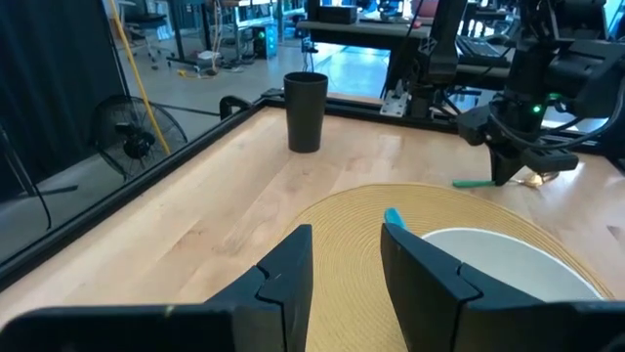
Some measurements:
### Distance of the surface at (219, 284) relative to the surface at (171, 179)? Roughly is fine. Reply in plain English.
Somewhere around 23 centimetres.

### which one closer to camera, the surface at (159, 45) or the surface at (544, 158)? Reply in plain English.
The surface at (544, 158) is closer to the camera.

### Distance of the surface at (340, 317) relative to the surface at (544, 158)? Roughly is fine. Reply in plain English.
I'd say 32 centimetres.

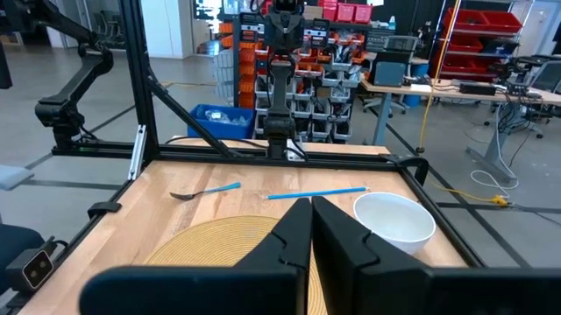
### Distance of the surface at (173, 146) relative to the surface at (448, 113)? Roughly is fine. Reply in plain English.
Somewhere around 451 centimetres.

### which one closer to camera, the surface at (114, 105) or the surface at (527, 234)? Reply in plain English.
The surface at (527, 234) is closer to the camera.

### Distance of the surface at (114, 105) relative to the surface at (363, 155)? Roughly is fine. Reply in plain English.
I'd say 364 centimetres.

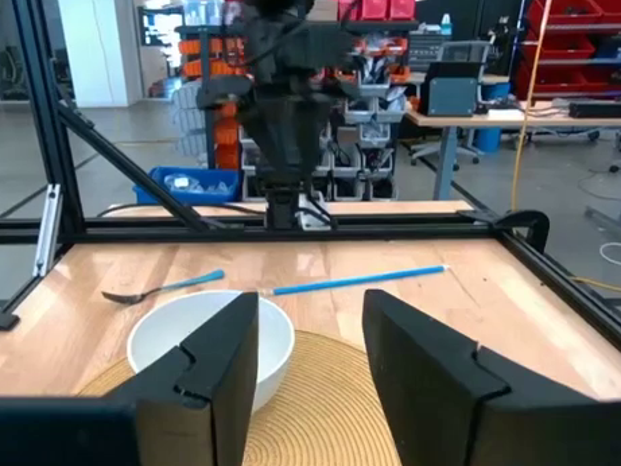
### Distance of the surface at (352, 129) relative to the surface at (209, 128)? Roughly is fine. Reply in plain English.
Somewhere around 86 centimetres.

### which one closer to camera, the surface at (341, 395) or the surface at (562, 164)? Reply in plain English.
The surface at (341, 395) is closer to the camera.

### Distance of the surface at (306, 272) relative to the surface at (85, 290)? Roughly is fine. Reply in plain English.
I'd say 32 centimetres.

